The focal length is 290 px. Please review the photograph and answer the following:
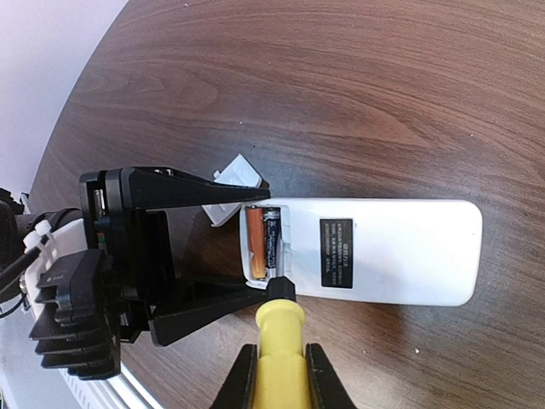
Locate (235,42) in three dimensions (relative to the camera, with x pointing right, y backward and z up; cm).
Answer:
(-4.1, -25.5, 16.0)

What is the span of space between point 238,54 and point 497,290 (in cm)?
27.8

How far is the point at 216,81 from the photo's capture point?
251 millimetres

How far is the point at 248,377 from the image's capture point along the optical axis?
69 mm

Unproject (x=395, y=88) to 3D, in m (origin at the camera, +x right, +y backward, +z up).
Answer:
(0.081, -0.176, 0.078)

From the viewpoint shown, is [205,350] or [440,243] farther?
[205,350]

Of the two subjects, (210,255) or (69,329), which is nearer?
(69,329)

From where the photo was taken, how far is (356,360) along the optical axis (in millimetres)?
147

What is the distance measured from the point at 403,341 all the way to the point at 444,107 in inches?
5.72

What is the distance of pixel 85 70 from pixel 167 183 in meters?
0.518

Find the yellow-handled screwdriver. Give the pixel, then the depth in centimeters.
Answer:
(277, 341), 8.6 centimeters

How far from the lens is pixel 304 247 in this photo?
0.150 m

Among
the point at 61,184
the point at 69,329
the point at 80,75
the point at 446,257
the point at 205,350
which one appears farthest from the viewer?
the point at 80,75

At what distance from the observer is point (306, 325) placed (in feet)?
0.543

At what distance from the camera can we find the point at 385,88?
179 mm

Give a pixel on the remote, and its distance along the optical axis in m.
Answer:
(392, 247), 0.130 m

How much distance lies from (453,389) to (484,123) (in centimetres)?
16.0

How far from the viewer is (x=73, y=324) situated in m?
0.061

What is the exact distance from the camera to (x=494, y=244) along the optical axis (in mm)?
129
